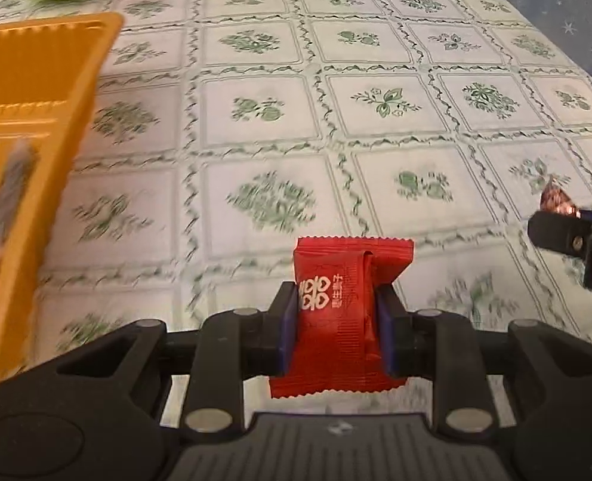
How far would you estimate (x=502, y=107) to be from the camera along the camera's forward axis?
0.34 meters

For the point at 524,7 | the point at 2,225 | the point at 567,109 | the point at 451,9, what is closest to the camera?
the point at 2,225

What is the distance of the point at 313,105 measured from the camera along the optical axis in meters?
0.32

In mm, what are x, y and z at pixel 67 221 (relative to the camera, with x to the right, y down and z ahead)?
(-142, -8, 251)

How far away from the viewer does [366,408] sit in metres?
0.20

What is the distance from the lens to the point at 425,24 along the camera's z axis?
0.40 meters

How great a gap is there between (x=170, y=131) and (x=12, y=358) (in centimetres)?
18.5

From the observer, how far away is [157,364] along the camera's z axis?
89mm

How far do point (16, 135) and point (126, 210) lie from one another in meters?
0.13

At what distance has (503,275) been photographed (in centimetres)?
24.5

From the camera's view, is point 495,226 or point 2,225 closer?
point 2,225

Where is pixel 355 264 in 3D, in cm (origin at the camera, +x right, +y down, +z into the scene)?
(2.0, 0.8, 14.9)

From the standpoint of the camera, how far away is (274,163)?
0.934ft

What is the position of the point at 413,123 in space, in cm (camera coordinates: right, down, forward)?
(8.7, -8.7, 31.7)

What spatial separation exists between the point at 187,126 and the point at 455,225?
193 mm

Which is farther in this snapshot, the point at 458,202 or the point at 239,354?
the point at 458,202

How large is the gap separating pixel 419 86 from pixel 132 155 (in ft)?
0.76

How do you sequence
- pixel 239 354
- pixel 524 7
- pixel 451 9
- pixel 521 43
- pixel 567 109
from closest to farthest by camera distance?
pixel 239 354
pixel 567 109
pixel 521 43
pixel 451 9
pixel 524 7

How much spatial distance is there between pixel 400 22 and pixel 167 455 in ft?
1.44

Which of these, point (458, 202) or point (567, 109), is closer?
point (458, 202)

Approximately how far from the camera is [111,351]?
89 millimetres

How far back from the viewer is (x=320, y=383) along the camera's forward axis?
0.14 meters

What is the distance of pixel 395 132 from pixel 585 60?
74.0 centimetres
